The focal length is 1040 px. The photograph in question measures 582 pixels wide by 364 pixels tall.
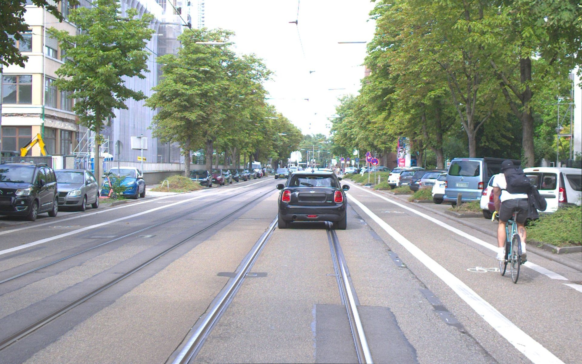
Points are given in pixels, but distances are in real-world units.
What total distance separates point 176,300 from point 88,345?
10.1ft

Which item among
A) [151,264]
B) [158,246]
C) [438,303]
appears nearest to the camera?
[438,303]

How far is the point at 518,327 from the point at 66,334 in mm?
4463

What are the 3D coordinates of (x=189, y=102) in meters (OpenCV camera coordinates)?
(-6.91, -5.21, 72.31)

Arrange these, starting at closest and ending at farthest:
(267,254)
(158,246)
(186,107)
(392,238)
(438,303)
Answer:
1. (438,303)
2. (267,254)
3. (158,246)
4. (392,238)
5. (186,107)

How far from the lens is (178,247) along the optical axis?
63.9 feet

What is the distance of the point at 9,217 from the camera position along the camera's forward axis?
2920 cm

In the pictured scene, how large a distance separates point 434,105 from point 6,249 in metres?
46.1

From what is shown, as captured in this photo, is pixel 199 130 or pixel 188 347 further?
pixel 199 130

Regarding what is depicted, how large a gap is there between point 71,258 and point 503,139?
53695 millimetres

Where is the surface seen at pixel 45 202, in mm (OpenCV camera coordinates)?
(-7037, 700, 30073)

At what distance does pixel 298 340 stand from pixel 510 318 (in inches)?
118

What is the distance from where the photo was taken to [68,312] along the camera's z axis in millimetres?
10832

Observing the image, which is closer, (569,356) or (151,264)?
(569,356)

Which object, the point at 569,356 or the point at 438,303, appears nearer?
the point at 569,356

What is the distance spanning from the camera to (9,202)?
28886 millimetres

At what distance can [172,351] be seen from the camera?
866 centimetres

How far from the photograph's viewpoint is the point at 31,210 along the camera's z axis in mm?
29310

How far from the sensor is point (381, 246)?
20.3m

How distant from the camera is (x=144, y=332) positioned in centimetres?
947

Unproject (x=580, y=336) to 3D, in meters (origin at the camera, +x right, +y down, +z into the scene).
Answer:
(2.80, 1.51, 9.98)

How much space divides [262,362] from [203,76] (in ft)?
215

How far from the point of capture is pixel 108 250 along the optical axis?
18.3 meters
